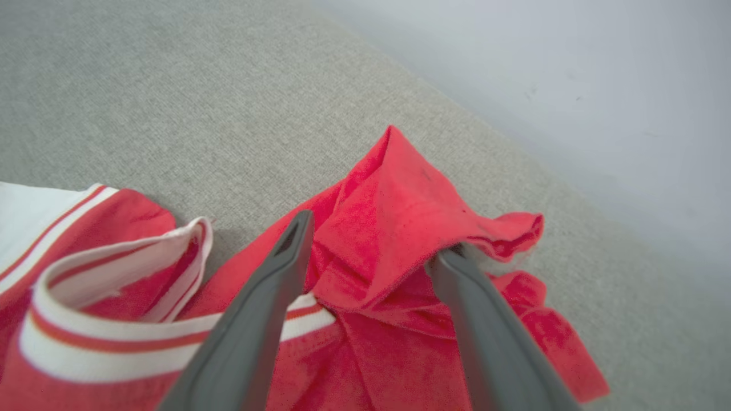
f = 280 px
[request] Say whether the spot at pixel x=523, y=96 is located less than 50cm from the camera that shot this. True or false?
[reply] True
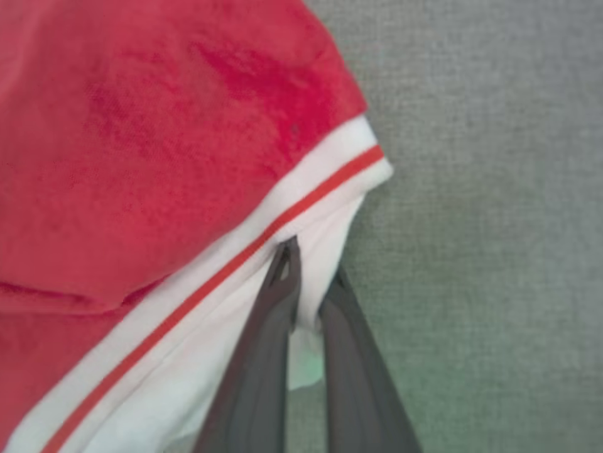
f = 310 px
[request] Say whether the spot at pixel x=387, y=23 is located less than 21cm from the camera that shot this. True or false?
[reply] True
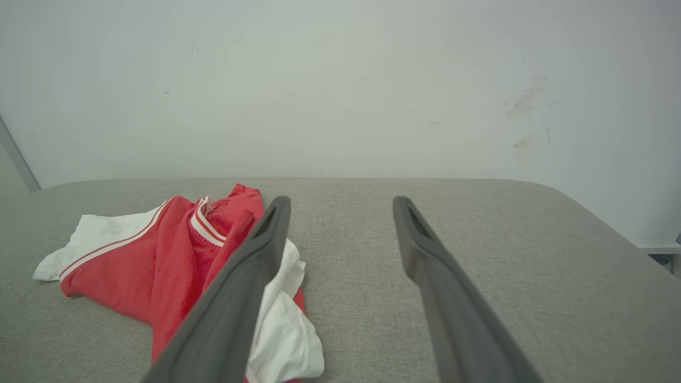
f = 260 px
[request] Say whether the counter at x=505, y=255 is located less than 22cm from the camera that shot this. True or false?
[reply] False
